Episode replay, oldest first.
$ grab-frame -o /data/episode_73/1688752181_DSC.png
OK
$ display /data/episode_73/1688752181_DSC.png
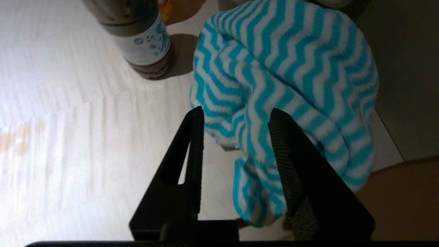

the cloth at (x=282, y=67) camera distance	19.9 cm
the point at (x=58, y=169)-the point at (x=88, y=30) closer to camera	the point at (x=58, y=169)
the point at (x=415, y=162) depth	28.0 cm
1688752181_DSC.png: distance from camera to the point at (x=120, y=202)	26.8 cm
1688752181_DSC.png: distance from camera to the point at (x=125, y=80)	32.4 cm
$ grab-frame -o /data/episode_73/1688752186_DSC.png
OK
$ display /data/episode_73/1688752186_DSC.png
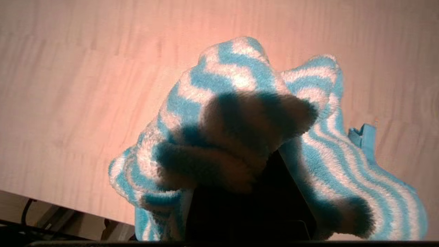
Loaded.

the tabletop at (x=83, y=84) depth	26.7 cm
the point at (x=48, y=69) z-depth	26.1 cm
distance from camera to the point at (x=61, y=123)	26.3 cm
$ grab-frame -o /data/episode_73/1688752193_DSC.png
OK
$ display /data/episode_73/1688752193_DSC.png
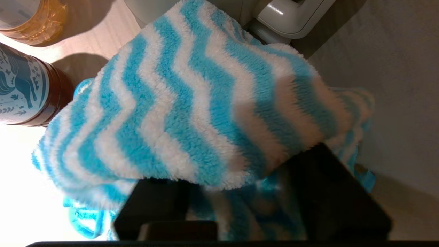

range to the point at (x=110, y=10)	24.6 cm
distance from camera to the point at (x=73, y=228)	22.0 cm
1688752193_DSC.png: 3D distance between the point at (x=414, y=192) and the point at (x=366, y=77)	8.1 cm
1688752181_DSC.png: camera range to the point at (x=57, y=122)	30.5 cm
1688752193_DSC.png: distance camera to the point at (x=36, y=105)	18.8 cm
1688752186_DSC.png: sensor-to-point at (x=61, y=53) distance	26.2 cm
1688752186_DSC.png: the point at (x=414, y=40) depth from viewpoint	26.8 cm
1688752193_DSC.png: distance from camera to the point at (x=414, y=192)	14.5 cm
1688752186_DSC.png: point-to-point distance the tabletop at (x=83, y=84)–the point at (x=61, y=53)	4.3 cm
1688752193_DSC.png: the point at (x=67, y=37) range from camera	24.2 cm
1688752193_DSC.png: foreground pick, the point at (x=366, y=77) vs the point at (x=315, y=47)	the point at (x=366, y=77)
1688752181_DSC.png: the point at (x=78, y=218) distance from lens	26.4 cm
